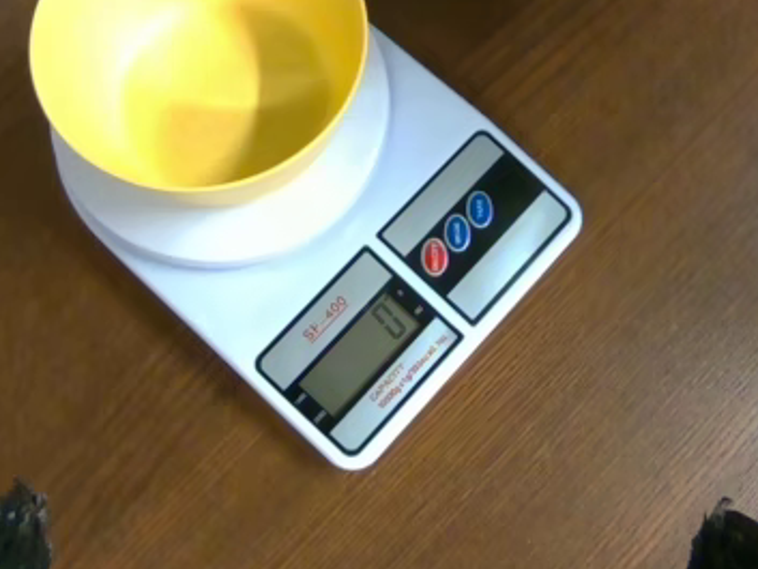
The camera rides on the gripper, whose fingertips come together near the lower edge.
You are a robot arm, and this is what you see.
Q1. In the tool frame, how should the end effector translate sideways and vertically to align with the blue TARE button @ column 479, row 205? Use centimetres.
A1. right by 4.4 and down by 2.5

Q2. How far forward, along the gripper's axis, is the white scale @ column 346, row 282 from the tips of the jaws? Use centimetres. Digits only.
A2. 19.1

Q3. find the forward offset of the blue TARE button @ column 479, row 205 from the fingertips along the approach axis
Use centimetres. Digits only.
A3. 21.6

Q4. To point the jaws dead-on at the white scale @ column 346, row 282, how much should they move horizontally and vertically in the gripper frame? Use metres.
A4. left by 0.013 and down by 0.050

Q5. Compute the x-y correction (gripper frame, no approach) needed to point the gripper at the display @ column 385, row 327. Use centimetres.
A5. right by 0.3 and down by 6.6

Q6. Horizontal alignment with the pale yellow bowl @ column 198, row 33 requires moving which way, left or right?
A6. left

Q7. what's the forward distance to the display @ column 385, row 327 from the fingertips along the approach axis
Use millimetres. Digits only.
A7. 182

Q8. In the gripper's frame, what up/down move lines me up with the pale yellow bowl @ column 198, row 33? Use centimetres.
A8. up by 4.2

